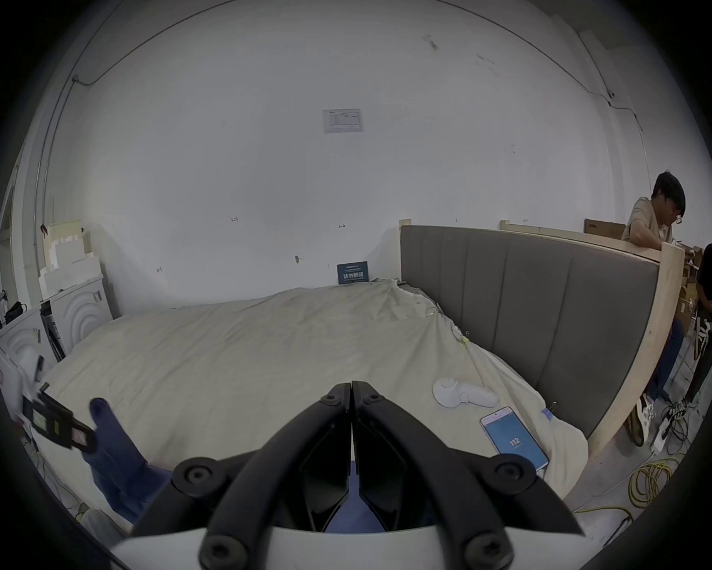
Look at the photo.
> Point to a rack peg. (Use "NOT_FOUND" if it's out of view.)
NOT_FOUND
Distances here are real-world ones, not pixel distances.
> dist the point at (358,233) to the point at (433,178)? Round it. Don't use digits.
Fifty-nine centimetres.
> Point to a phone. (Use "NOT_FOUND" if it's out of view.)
(513,438)
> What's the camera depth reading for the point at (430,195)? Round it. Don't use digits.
One hundred twenty-two centimetres.
